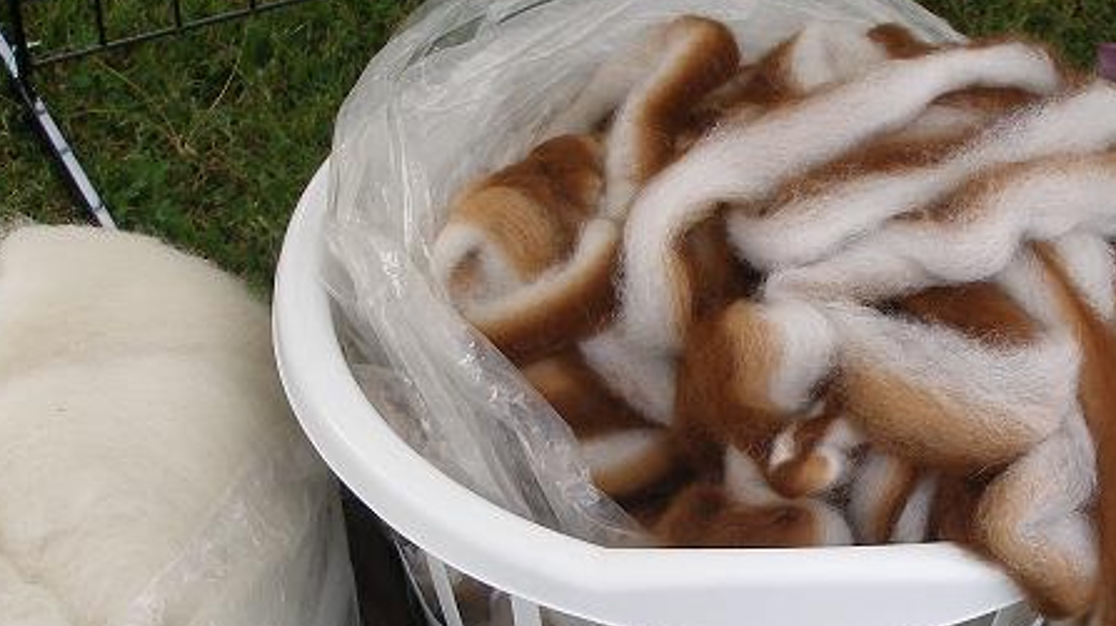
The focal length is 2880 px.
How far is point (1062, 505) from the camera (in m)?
1.306
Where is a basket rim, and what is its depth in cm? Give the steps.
Position in the image: (587, 567)
Edges: (280, 372), (1007, 604)
Size in pixels = sqrt((1007 - 280)**2 + (604 - 372)**2) = 763 px
True size ~ 33.8 cm
Depth = focal length * true size / size in pixels = 2880 * 33.8 / 763 = 127.6 cm
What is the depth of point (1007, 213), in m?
1.340
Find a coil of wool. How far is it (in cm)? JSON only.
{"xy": [885, 317], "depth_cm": 133.9}
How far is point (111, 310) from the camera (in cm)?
140.5
